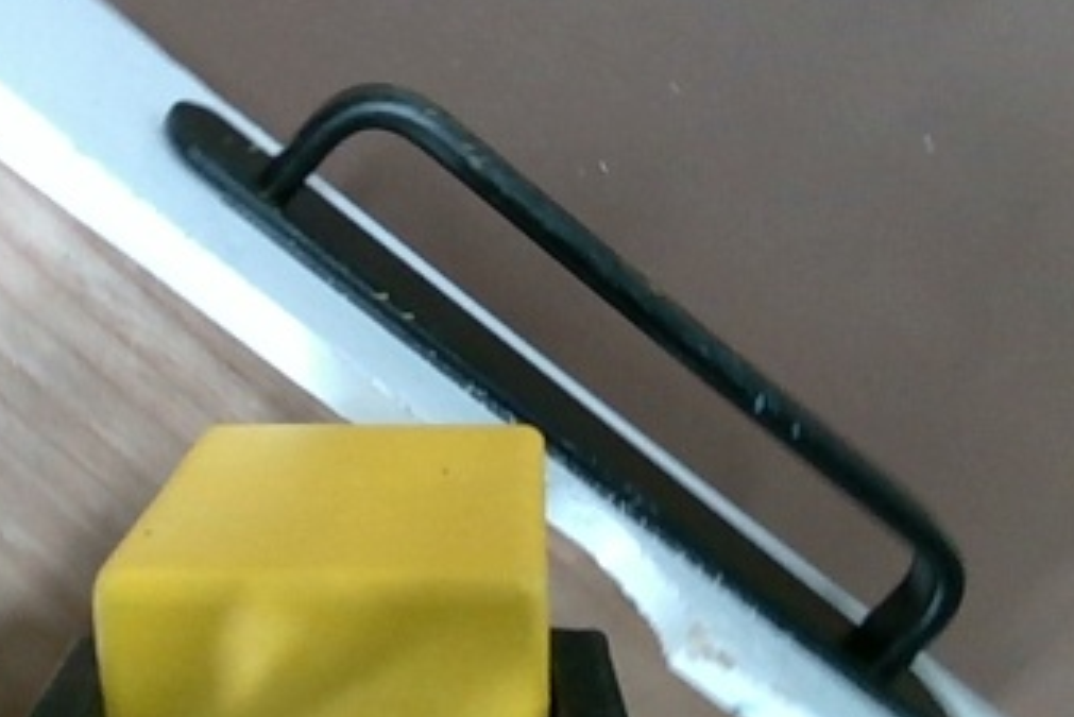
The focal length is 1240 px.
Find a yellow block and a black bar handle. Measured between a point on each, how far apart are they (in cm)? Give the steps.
Yellow block: at (323, 600), depth ≈ 13.5 cm
Black bar handle: at (909, 616), depth ≈ 24.8 cm
Difference across the image ≈ 11.5 cm
Depth difference = 24.8 − 13.5 = 11.3 cm
Total distance = √(difference across the image² + depth difference²) = √(11.5² + 11.3²) = 16.1 cm
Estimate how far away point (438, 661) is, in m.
0.135
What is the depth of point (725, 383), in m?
0.238
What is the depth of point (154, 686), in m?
0.138
